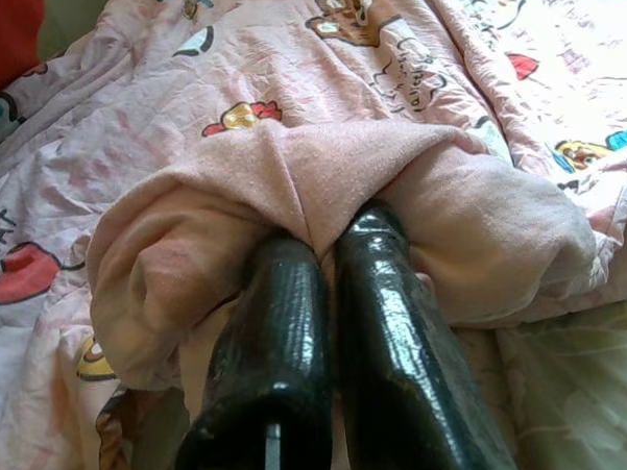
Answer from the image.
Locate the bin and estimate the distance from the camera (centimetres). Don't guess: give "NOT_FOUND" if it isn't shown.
NOT_FOUND
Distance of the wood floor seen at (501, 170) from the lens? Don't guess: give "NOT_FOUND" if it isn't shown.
NOT_FOUND
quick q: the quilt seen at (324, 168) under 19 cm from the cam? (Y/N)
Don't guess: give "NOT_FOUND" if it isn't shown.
Y
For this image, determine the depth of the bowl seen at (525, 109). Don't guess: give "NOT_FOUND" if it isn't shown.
NOT_FOUND
